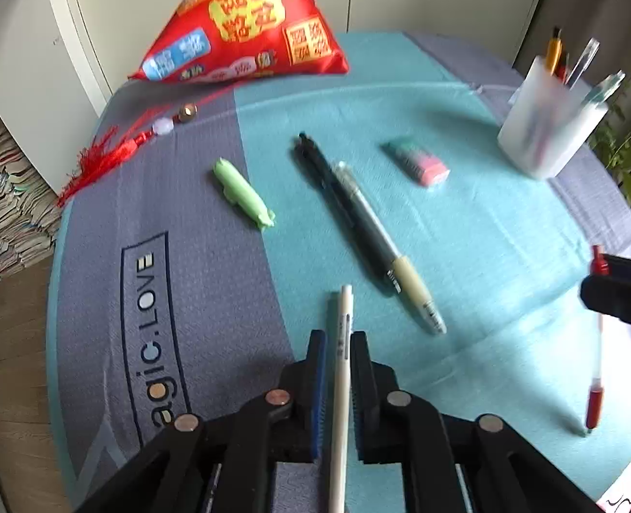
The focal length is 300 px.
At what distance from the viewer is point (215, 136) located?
8.86 inches

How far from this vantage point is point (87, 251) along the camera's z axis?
17.7cm

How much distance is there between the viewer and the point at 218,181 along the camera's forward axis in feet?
0.66

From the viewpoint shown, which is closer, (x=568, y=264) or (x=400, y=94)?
(x=568, y=264)

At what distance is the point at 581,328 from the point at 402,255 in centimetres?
14.6

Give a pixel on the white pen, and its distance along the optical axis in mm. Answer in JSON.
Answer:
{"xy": [338, 413], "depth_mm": 129}

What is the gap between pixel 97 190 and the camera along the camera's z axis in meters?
0.20

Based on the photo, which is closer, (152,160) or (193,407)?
(193,407)

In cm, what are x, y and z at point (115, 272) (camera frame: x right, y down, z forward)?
(-13.6, 0.9, 16.9)

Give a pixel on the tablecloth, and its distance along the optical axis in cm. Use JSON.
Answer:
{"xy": [462, 221], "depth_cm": 18.4}

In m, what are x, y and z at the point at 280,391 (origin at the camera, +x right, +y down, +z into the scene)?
(-0.011, 0.039, 0.080)

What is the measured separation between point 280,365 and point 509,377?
0.13 m

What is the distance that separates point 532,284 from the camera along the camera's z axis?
16.0cm

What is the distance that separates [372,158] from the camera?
0.21m

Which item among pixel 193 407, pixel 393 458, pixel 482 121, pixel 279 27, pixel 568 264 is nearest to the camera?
pixel 393 458

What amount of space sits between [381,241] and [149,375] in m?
0.16

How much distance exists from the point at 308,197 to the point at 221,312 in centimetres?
9.1

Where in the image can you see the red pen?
(596, 361)

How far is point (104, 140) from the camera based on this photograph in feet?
0.78

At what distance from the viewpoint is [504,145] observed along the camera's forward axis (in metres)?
0.22
